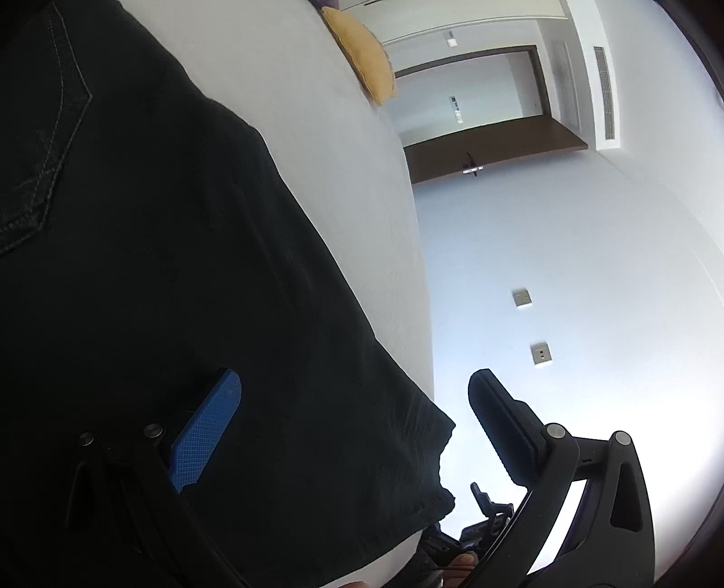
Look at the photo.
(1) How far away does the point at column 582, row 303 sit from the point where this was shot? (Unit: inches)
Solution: 41.9
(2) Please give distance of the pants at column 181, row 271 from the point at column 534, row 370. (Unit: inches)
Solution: 53.5
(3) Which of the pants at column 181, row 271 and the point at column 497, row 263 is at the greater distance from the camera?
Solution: point at column 497, row 263
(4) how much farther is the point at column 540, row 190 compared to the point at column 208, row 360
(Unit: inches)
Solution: 59.7
